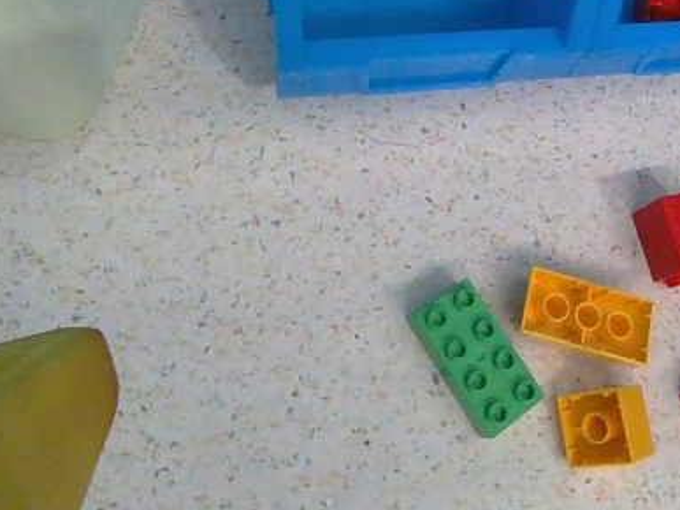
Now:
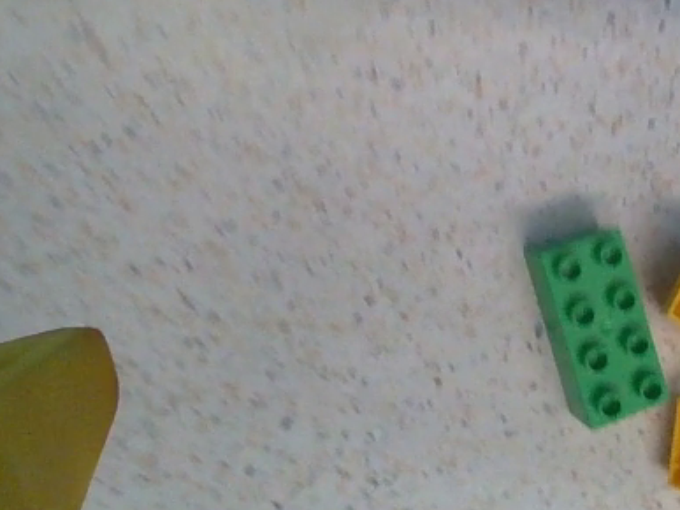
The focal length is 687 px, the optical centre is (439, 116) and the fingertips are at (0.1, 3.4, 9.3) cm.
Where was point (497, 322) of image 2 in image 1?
[401, 382]
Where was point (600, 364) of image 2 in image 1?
[481, 384]
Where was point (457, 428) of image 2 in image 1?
[392, 476]
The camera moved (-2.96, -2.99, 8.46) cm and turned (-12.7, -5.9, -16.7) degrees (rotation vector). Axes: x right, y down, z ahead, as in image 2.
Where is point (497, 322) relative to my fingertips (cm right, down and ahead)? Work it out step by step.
Same point in image 1: (401, 382)
Lens distortion: small
Corrected for the turn = (401, 382) rotated by (12.7, 5.9, 16.7) degrees = (422, 209)
Disparity in y = 209 - 322 = -113 px
Pixels from centre = 209 - 116 = 93 px
Depth = (focal length × move down - pixels from centre × move ahead) / disparity = (687 × (-2.99) - 93 × 8.46) / (-113) = (-2054.13 - 786.78) / (-113) = -2840.91 / (-113) = 25.1 cm
Right of the camera = (x - centre x) × depth / focal length = (497 - 439) × 25.1 / 687 = 2.1 cm
Down from the camera = (y - centre y) × depth / focal length = (322 - 116) × 25.1 / 687 = 7.5 cm
From the fingertips = (right, down, depth) - fingertips = (2.1, 7.5, 25.1) - (0.1, 3.4, 9.3) = (2.0, 4.1, 15.8) cm
Would closing now pinch that exact spot? no
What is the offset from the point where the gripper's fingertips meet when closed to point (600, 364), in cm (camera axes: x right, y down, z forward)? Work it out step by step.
Same point in image 1: (481, 384)
Lens distortion: small
Corrected for the turn = (481, 384) rotated by (12.7, 5.9, 16.7) degrees = (494, 234)
Disparity in y = 234 - 364 = -130 px
Pixels from centre = 234 - 116 = 118 px
Depth = (focal length × move down - pixels from centre × move ahead) / disparity = (687 × (-2.99) - 118 × 8.46) / (-130) = (-2054.13 - 998.28) / (-130) = -3052.41 / (-130) = 23.5 cm
Right of the camera = (x - centre x) × depth / focal length = (600 - 439) × 23.5 / 687 = 5.5 cm
Down from the camera = (y - centre y) × depth / focal length = (364 - 116) × 23.5 / 687 = 8.5 cm
From the fingertips = (right, down, depth) - fingertips = (5.5, 8.5, 23.5) - (0.1, 3.4, 9.3) = (5.4, 5.1, 14.2) cm
Would closing now pinch that exact spot? no
